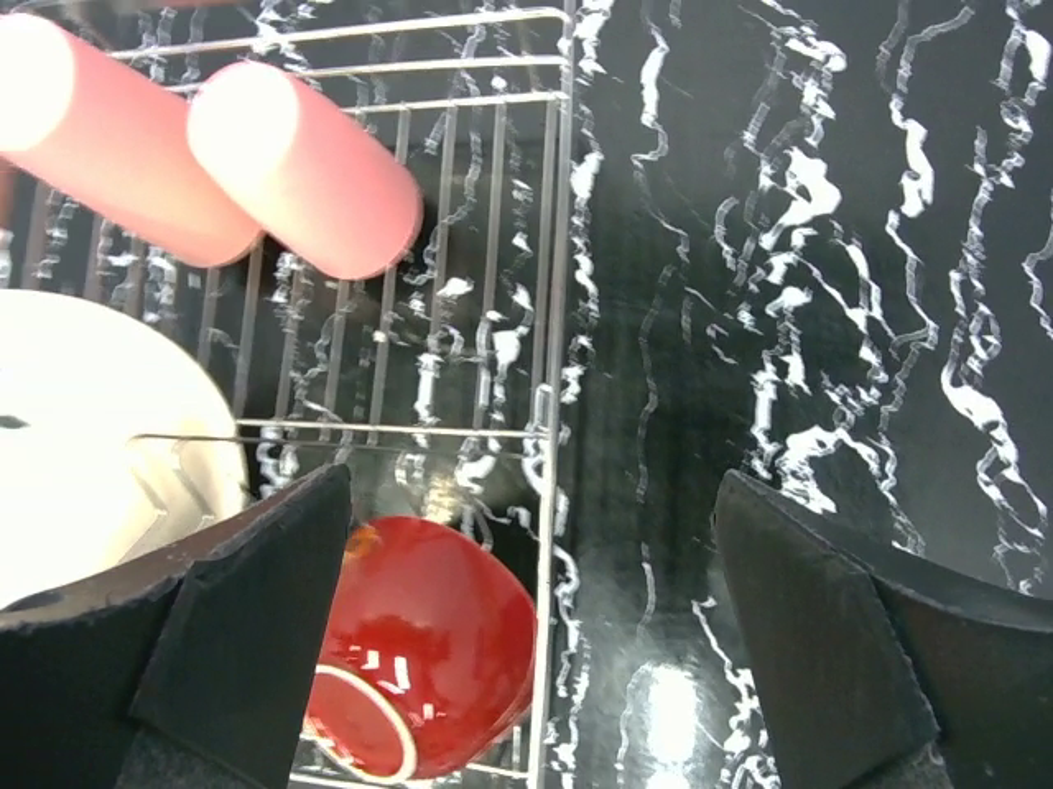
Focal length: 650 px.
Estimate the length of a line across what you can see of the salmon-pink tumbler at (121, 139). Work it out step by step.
Real size ≈ 6.8 cm
Edge pixels: (83, 204), (154, 84)
Size in the image = √((154 - 83)² + (204 - 84)²) = 139 px
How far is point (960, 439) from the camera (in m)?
0.319
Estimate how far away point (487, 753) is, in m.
0.350
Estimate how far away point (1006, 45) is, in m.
0.335
